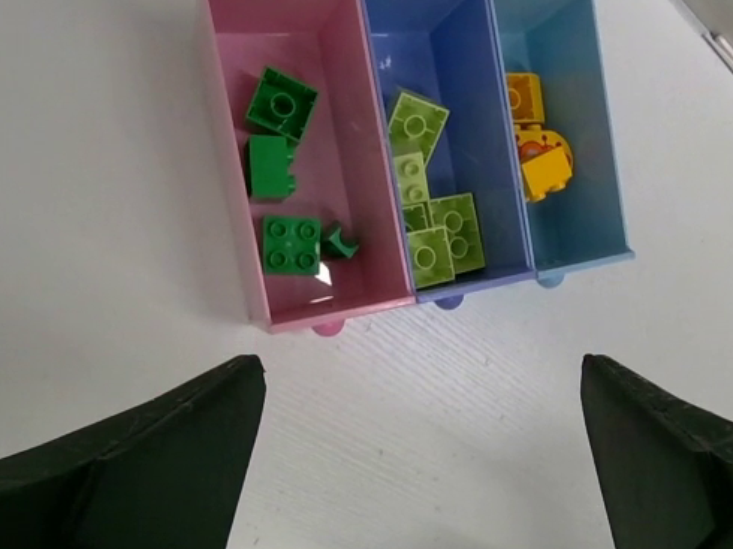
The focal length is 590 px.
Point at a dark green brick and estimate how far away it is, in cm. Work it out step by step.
Pixel: (281, 102)
Edge pixels: (253, 94), (309, 114)
Size in pixels = √((309 - 253)² + (114 - 94)²) = 59 px
Real size ≈ 3.1 cm
Distance from the camera = focal length × real size / size in pixels = 590 × 3.1 / 59 = 31.0 cm
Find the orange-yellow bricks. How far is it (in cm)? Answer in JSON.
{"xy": [546, 162], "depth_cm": 34.2}
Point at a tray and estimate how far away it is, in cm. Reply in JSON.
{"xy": [359, 132], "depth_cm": 31.6}
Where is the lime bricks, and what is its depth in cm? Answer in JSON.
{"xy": [418, 120], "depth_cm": 35.1}
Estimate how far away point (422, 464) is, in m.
0.383
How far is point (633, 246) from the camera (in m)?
0.457
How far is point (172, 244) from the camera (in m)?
0.318
